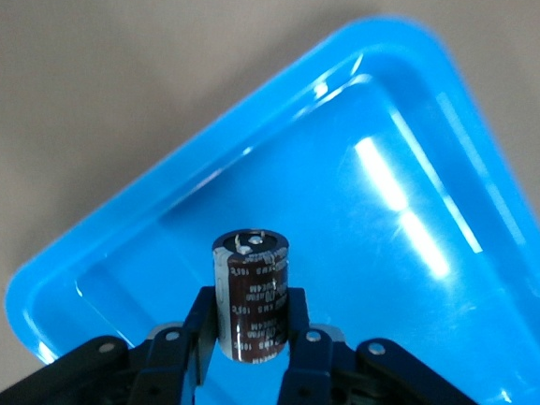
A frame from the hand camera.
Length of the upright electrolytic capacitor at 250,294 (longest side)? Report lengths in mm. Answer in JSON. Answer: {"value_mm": 52}
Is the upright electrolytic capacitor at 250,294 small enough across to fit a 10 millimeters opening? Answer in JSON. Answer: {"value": false}
